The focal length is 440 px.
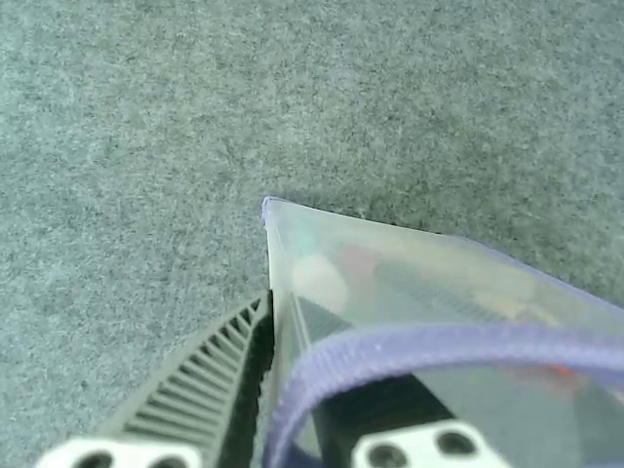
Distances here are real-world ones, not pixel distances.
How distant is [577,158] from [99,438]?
33.2 centimetres

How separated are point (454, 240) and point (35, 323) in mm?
265

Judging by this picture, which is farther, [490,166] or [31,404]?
[490,166]

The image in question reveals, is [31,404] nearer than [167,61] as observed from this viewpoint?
Yes

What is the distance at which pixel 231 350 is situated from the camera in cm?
10.6

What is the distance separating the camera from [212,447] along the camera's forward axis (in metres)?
0.07

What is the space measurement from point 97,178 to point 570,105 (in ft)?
1.05

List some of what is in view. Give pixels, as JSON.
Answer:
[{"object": "pouch", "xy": [410, 283]}]

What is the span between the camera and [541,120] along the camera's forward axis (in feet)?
1.01

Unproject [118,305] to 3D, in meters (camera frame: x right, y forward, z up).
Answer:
(-0.116, 0.268, -0.043)

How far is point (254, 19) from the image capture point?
29.5cm

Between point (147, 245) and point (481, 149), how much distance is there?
0.748 feet

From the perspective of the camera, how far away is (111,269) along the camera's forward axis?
0.885 feet

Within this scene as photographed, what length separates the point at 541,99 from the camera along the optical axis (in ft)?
1.01

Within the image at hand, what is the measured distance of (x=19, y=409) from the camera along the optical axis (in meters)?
0.26

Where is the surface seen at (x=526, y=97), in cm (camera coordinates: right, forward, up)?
(15.0, 30.7, 9.5)

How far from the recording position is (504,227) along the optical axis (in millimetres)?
296

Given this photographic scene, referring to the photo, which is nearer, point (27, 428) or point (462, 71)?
point (27, 428)
